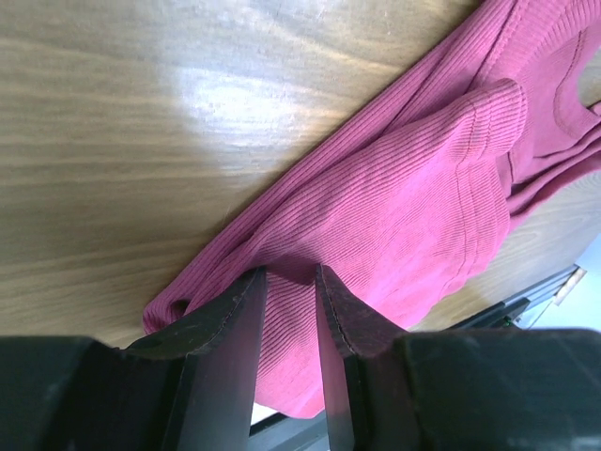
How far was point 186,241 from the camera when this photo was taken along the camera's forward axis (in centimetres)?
12.5

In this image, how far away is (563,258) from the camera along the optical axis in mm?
565

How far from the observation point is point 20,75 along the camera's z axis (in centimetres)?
7.5

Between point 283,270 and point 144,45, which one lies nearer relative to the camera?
point 144,45

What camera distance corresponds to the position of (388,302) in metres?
0.213

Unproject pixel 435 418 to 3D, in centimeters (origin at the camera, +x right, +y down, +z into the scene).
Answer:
(1.1, 1.5, 3.0)

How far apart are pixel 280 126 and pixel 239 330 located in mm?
65

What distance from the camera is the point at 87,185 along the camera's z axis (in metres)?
0.095

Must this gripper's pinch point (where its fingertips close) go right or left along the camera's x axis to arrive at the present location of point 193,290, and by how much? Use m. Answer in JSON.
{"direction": "left", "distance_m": 0.034}

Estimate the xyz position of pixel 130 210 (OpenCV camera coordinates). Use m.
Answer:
(-0.050, -0.006, 0.106)

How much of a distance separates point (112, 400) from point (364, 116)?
0.120 m

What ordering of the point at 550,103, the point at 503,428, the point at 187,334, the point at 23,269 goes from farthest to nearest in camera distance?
the point at 550,103 → the point at 23,269 → the point at 187,334 → the point at 503,428

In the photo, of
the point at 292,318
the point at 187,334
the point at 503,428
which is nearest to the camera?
the point at 503,428

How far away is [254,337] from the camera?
12.0cm

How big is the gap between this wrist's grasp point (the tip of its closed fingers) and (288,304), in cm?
1.4

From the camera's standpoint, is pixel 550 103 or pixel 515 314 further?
pixel 515 314

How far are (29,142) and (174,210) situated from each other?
0.041m

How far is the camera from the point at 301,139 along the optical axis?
127mm

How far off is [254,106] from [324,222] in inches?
1.88

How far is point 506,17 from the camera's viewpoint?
0.137 m

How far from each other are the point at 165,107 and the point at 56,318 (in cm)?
7.4

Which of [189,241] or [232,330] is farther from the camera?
[189,241]

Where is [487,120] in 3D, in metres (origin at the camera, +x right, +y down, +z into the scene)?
(0.071, -0.042, 0.140)

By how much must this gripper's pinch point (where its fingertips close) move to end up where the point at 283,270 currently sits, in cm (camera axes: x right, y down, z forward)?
(-0.2, -0.1, -0.6)

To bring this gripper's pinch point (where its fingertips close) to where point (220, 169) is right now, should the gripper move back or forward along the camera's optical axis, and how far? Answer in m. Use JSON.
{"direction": "back", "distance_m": 0.034}

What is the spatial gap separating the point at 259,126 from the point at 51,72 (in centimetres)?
5.5

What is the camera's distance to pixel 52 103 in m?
0.080
